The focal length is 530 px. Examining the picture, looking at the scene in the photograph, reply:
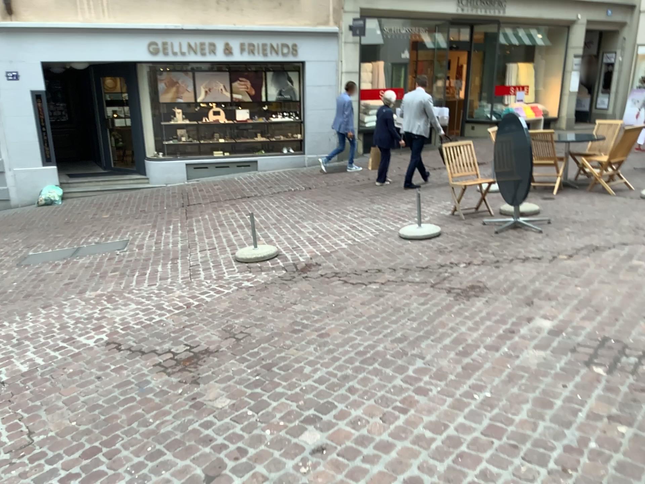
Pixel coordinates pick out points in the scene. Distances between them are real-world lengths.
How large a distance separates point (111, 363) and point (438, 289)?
241cm

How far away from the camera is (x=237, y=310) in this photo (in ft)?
13.6

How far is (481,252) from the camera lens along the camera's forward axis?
16.2 ft

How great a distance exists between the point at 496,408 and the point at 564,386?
0.41 meters

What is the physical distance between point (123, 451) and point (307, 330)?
1.47 meters

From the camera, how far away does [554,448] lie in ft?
7.13

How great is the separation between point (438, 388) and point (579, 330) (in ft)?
3.63

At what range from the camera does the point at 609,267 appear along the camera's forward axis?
4230 mm

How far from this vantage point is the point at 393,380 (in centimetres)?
283

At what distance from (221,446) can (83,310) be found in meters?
2.70

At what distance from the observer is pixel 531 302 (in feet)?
12.1

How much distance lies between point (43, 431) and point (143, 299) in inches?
77.7

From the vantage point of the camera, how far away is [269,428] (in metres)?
2.52

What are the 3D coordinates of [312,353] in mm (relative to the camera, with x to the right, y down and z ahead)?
(-29, 681, 3264)

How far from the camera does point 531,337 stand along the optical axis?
316 centimetres

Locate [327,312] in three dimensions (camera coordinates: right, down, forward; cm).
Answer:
(8, 52, 389)

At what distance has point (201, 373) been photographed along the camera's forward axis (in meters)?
3.17

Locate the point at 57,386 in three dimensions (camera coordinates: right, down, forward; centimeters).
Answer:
(-158, 87, 323)
